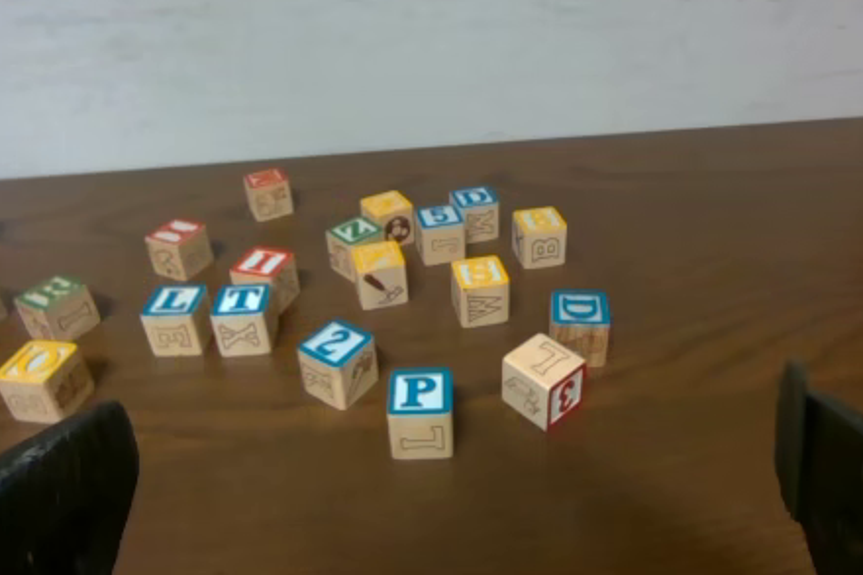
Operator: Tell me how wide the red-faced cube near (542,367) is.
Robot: 0.043 m
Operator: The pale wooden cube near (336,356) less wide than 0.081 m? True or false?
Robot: true
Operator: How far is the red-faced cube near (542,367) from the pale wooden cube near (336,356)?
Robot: 0.104 m
